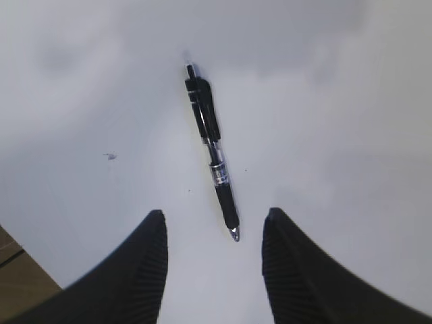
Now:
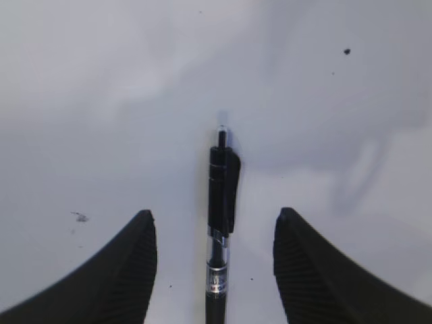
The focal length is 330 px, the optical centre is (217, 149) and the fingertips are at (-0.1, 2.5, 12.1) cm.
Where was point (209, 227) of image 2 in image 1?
[202, 138]
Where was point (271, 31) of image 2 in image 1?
out of view
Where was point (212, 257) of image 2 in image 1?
[211, 158]
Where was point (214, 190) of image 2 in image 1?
[197, 111]
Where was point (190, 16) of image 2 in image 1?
out of view
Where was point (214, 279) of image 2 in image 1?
[217, 174]
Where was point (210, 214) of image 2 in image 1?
[200, 129]
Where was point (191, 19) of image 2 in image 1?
out of view
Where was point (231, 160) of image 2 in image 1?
[202, 84]
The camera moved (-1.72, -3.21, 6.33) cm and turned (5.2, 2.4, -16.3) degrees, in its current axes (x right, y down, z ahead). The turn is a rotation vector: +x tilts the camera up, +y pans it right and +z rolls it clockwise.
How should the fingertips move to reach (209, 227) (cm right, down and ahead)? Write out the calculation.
Match in image 1: (202, 138)
Lens distortion: small
With the camera's turn undone = (202, 138) rotated by (-5.2, -2.4, 16.3) degrees = (188, 162)
Parallax in y = 162 − 227 = -65 px
Pixels from centre = 162 − 149 = 13 px
Depth = (focal length × move down − pixels from centre × move ahead) ÷ parallax = (330 × (-3.21) − 13 × 6.33) ÷ (-65) = (-1059.3 − 82.29) ÷ (-65) = -1141.59 ÷ (-65) = 17.6 cm
Right of the camera = (x − centre x) × depth ÷ focal length = (209 − 217) × 17.6 ÷ 330 = -0.4 cm
Down from the camera = (y − centre y) × depth ÷ focal length = (227 − 149) × 17.6 ÷ 330 = 4.2 cm
From the fingertips = (right, down, depth) − fingertips = (-0.4, 4.2, 17.6) − (-0.1, 2.5, 12.1) = (-0.3, 1.7, 5.5) cm
Between the fingers? no
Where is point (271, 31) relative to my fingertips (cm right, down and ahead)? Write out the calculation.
Match in image 1: out of view, so can't triangulate
Depth by eye ≈ 16.0 cm
Right of the camera = (x − centre x) × depth ÷ focal length = (271 − 217) × 16.0 ÷ 330 = 2.6 cm
Down from the camera = (y − centre y) × depth ÷ focal length = (31 − 149) × 16.0 ÷ 330 = -5.7 cm
From the fingertips = (right, down, depth) − fingertips = (2.6, -5.7, 16.0) − (-0.1, 2.5, 12.1) = (2.7, -8.2, 3.9) cm
Between the fingers? no
